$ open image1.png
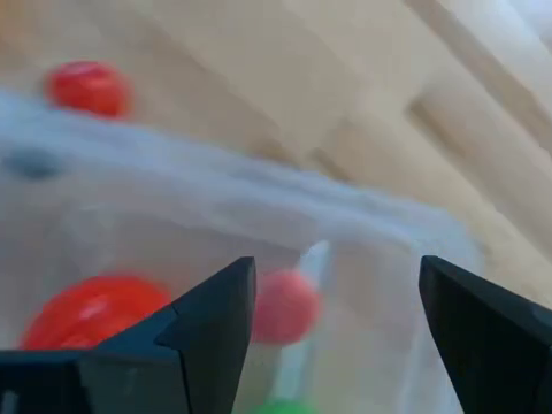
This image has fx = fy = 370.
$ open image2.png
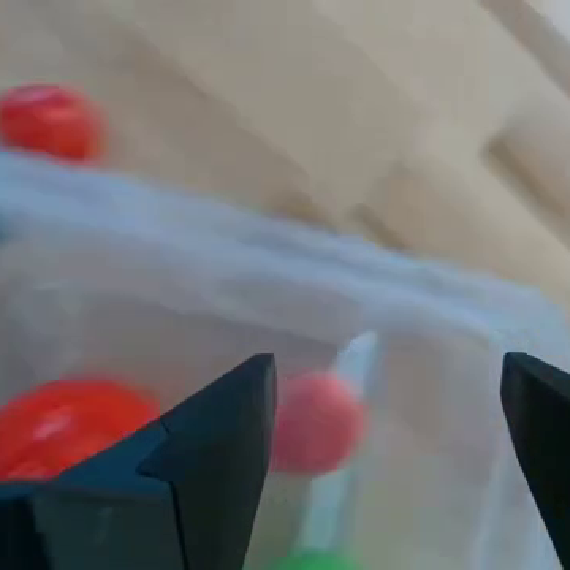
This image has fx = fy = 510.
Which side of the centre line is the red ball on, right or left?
left
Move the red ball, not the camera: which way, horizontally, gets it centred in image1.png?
right
